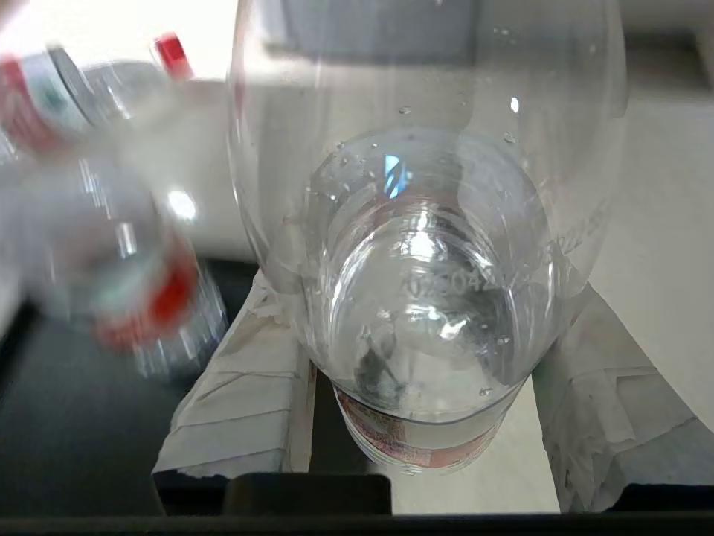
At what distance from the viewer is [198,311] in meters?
0.28

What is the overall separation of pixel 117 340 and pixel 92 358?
0.220 ft

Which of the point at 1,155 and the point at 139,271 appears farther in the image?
the point at 139,271

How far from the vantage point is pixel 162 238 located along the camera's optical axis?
0.732 feet

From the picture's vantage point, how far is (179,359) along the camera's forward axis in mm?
293

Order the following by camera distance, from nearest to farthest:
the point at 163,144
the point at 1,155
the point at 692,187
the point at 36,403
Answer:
the point at 1,155 → the point at 36,403 → the point at 692,187 → the point at 163,144

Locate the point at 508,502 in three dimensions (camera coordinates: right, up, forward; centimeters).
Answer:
(8.0, -12.4, 24.8)

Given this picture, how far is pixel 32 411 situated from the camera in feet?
0.96

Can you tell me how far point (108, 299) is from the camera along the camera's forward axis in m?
0.22

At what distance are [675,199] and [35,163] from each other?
1.244 feet

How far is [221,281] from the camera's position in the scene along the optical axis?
1.065 ft

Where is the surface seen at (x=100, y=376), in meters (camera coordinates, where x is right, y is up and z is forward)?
(-0.157, -0.067, 0.299)

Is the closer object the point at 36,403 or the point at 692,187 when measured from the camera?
the point at 36,403

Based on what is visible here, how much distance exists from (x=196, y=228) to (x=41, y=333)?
4.69 inches

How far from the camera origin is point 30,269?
0.20 metres

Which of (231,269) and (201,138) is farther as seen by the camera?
(201,138)

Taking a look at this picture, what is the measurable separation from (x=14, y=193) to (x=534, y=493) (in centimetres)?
27.4

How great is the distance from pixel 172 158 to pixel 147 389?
182 mm

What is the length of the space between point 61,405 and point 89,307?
11.2 centimetres

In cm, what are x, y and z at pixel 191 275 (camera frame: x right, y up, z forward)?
(-8.7, -0.4, 25.7)

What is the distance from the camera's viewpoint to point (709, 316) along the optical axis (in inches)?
11.36

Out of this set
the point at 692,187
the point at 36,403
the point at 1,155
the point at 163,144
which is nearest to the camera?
the point at 1,155

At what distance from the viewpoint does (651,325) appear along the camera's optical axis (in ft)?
0.95
